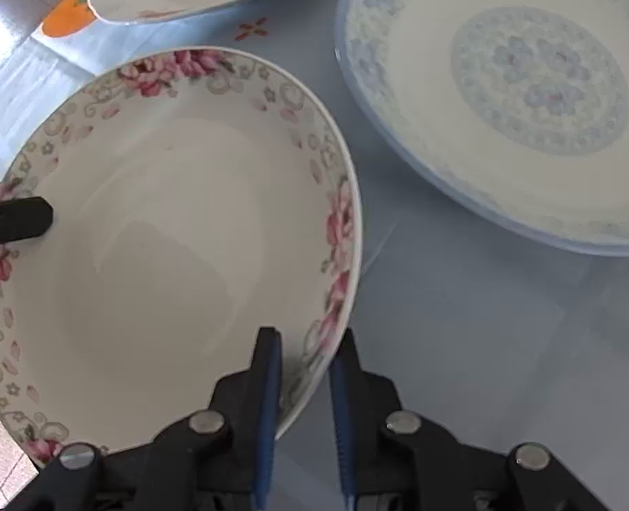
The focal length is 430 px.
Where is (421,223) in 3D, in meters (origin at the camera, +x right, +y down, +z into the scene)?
(0.037, -0.011, 0.145)

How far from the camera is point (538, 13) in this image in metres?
0.156

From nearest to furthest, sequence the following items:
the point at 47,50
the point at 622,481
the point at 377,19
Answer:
1. the point at 622,481
2. the point at 377,19
3. the point at 47,50

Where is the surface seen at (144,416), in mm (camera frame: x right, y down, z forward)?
(-61, 59, 138)

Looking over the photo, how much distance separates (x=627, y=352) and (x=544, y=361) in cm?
3.4

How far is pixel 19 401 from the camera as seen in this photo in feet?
0.439

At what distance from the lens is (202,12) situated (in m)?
0.166

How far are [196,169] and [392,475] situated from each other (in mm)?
136

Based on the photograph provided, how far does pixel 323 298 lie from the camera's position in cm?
12.7

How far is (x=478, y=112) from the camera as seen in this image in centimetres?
14.8

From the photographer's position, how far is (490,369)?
0.413 feet

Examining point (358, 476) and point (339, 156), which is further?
point (339, 156)

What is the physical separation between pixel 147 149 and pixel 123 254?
4.7 cm

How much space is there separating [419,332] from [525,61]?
0.122 metres

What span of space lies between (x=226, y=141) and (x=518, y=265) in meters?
0.120

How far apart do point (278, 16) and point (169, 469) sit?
20.4cm

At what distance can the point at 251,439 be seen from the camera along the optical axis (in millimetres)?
77

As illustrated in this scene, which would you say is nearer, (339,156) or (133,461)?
(133,461)

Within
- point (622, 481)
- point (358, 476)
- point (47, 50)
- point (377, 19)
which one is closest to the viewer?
point (358, 476)

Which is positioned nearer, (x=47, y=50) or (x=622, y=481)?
(x=622, y=481)

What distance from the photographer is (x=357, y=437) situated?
0.077 metres

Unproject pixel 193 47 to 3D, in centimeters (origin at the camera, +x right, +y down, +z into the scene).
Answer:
(-4.9, -8.5, 15.2)

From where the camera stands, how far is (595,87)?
0.141 m
